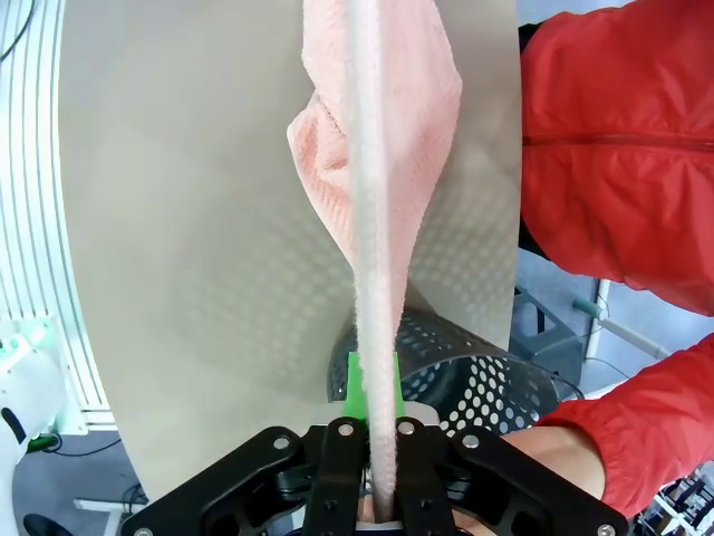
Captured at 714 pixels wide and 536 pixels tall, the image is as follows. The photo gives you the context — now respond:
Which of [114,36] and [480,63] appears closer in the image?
[114,36]

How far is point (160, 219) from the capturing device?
42.9cm

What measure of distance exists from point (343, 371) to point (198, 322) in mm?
190

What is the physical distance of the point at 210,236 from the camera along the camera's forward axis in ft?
1.471

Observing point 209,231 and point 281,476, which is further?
point 209,231

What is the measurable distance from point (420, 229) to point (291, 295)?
18.1 cm

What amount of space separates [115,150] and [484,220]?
47.6 cm

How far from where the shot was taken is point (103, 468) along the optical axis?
146.1 centimetres

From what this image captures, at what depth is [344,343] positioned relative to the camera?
0.510 meters

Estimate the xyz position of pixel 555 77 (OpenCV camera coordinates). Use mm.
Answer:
(253, -255, 434)

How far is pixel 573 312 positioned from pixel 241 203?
5.975ft

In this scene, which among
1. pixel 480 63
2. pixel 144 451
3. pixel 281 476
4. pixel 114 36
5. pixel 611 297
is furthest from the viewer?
pixel 611 297

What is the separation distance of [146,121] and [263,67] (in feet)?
0.484

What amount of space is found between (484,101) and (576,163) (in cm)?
14.4

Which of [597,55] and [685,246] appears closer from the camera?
[685,246]

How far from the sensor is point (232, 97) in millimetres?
410

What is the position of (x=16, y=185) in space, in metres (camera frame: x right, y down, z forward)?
(-0.561, -0.147, 0.477)

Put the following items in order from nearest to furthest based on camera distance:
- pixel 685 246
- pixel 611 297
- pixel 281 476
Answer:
pixel 281 476 → pixel 685 246 → pixel 611 297

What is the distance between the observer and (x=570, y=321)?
180.3cm

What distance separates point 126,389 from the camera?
47.3 centimetres

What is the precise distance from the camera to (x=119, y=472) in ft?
4.864

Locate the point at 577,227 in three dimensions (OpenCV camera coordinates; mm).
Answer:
(284, -63, 470)

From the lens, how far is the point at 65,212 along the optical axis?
0.396m
